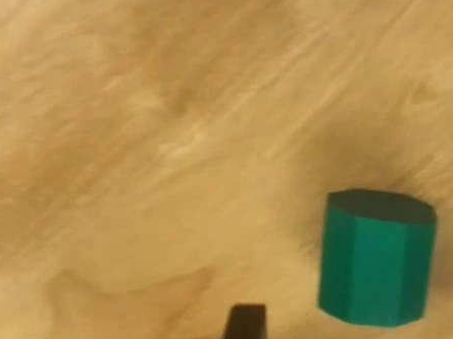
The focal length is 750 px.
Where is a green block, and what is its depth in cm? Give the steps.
Position in the image: (379, 228)
Opposite edges: (369, 325), (383, 191)
Span in the image = √((383 - 369)² + (325 - 191)²) = 135 px
Physical span ≈ 4.7 cm
Depth = focal length · physical span / span in the image = 750 · 4.7 / 135 = 26.1 cm
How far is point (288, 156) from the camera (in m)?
0.270
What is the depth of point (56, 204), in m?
0.280
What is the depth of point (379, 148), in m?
0.268
